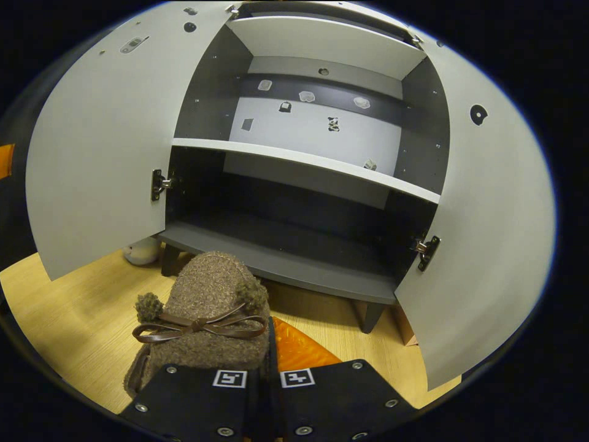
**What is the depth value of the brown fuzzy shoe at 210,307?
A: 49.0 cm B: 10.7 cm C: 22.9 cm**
B

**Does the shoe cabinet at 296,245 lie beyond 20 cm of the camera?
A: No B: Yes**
B

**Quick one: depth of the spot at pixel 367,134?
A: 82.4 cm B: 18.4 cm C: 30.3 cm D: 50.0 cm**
D

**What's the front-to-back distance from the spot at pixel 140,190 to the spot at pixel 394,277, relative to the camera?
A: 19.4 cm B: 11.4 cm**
B

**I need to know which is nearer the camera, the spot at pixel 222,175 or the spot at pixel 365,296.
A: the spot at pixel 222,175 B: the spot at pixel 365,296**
B

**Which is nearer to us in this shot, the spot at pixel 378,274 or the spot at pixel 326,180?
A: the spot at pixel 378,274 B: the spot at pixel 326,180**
A

